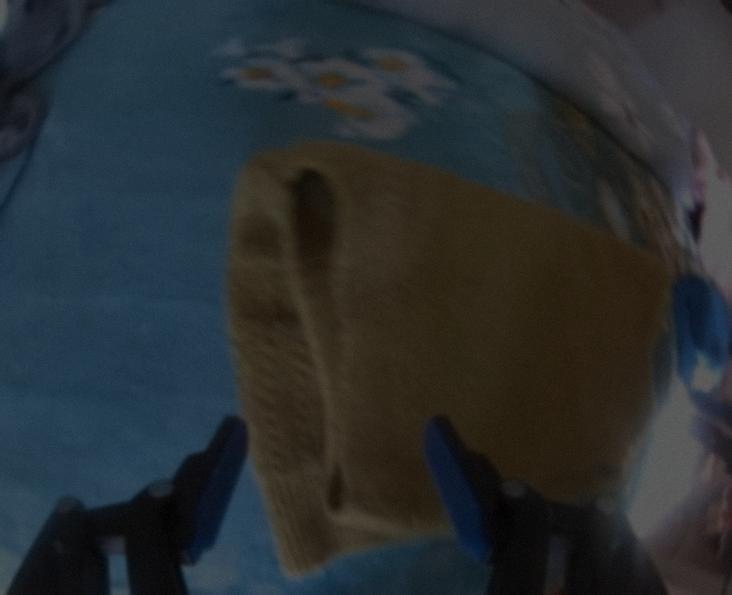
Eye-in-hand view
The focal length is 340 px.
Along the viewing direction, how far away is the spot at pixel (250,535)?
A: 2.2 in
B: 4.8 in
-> B: 4.8 in
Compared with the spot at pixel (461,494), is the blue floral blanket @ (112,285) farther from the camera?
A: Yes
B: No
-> A: Yes
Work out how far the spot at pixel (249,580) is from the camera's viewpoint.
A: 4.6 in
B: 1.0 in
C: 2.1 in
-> A: 4.6 in
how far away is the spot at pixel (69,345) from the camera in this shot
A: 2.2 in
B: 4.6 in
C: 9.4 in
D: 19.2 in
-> B: 4.6 in
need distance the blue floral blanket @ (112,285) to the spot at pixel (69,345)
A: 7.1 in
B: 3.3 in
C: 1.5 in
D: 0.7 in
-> C: 1.5 in
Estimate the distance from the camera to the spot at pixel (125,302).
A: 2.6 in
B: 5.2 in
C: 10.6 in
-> B: 5.2 in
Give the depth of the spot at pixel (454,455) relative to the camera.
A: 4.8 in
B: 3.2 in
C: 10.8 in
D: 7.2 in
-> B: 3.2 in
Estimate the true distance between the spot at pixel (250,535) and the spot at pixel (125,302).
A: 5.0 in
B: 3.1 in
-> A: 5.0 in
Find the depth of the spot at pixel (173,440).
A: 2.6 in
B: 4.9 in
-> B: 4.9 in
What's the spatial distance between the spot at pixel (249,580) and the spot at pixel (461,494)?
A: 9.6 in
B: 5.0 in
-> B: 5.0 in
